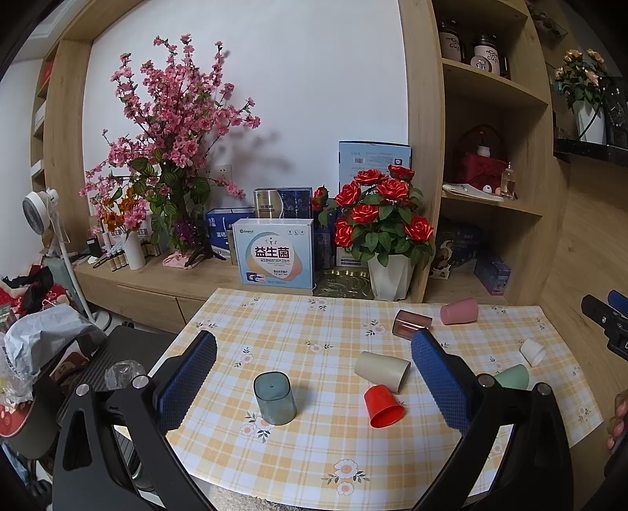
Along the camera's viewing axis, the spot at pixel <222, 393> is 42.6 centimeters out.
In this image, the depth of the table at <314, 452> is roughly 31.7 centimeters.
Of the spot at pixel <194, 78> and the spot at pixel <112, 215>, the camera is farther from the spot at pixel <112, 215>.
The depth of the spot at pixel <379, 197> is 56.2 centimeters.
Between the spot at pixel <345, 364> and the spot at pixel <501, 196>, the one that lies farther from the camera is the spot at pixel <501, 196>.
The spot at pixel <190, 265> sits 103.0 centimeters from the camera.
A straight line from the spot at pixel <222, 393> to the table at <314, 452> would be 22.5 centimeters long.
